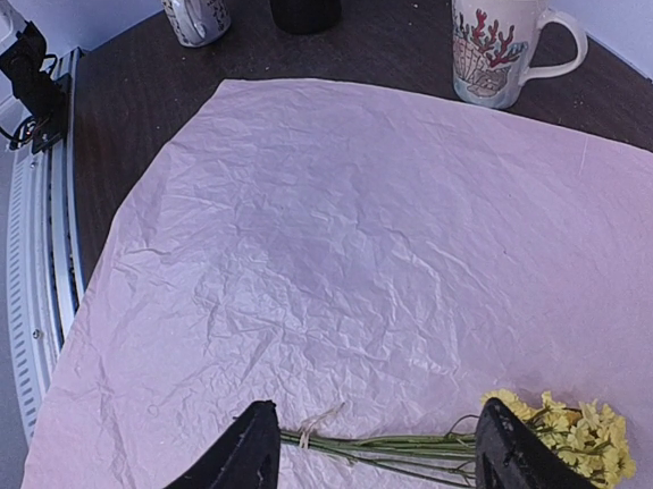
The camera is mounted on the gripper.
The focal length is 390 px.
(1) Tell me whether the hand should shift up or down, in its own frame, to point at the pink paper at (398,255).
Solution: down
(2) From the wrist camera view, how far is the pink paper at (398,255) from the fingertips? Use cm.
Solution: 21.3 centimeters
